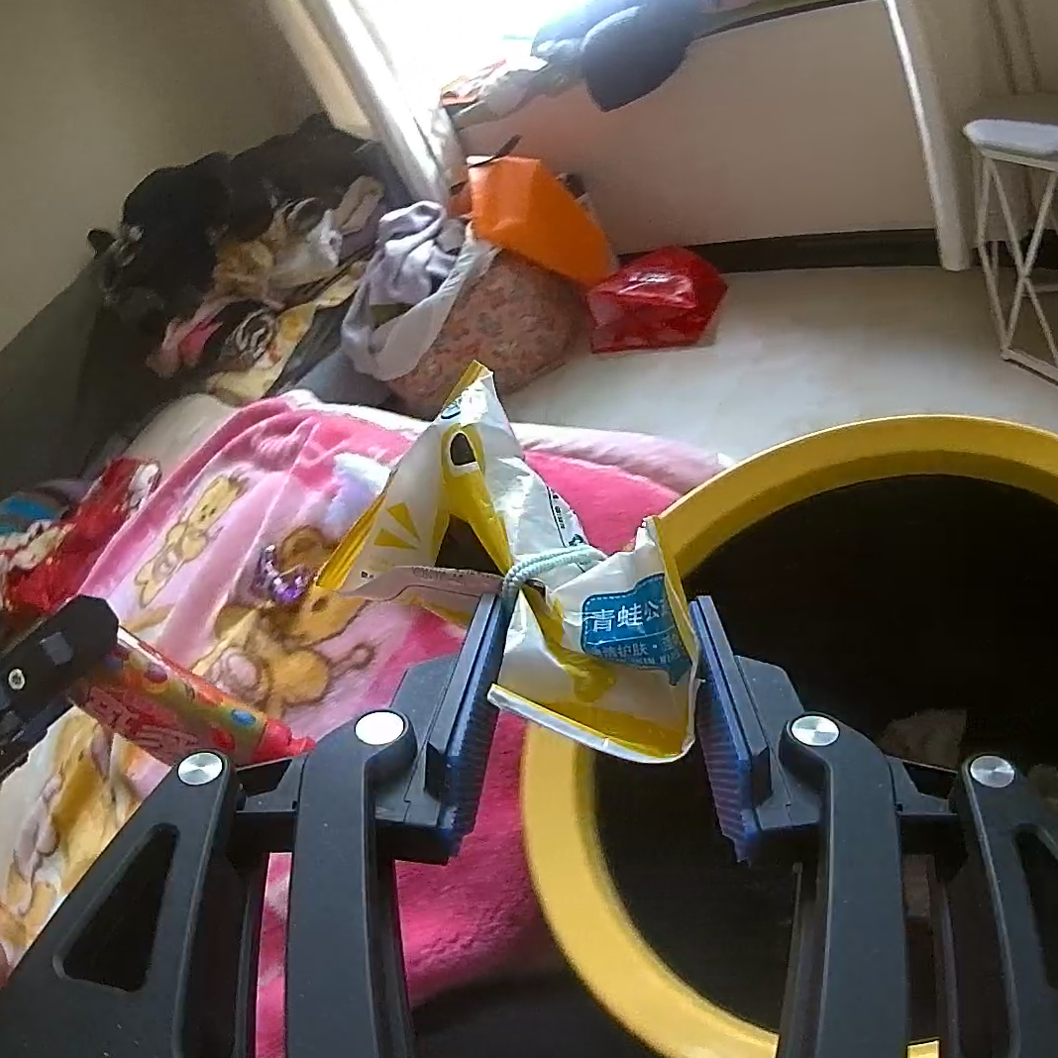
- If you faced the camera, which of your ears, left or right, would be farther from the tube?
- left
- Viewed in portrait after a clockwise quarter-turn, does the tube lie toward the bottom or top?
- top
